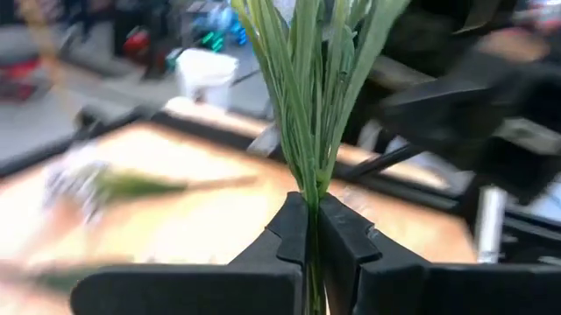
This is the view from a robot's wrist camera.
The additional distance from the camera to the spot at column 483, row 247, beyond the spot at column 394, row 37, is 28.4 cm.
The depth of the spot at column 536, row 252 is 52.2 cm.
Comparing how far the spot at column 408, row 214 and the spot at column 52, row 83 are from the camera, the nearer is the spot at column 408, row 214.
Taking depth into account, the spot at column 408, row 214 and the spot at column 483, row 247 are 12.2 cm apart.
The image puts the spot at column 153, row 229 at a depth of 39.1 cm.
